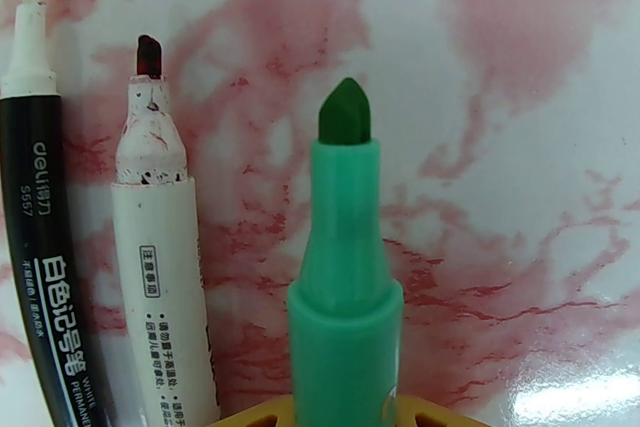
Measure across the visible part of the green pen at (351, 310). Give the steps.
True size: about 1.4 cm
Edges: (287, 310), (402, 310)
Size in the image = 402 - 287 = 115 px
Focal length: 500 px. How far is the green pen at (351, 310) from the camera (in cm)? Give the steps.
Distance = focal length * true size / size in the image = 500 * 1.4 / 115 = 6.1 cm
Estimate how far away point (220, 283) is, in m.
0.09
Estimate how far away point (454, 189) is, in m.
0.09
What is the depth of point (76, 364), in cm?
8.5
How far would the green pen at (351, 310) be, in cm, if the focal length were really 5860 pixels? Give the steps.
Distance = focal length * true size / size in the image = 5860 * 1.4 / 115 = 71.3 cm
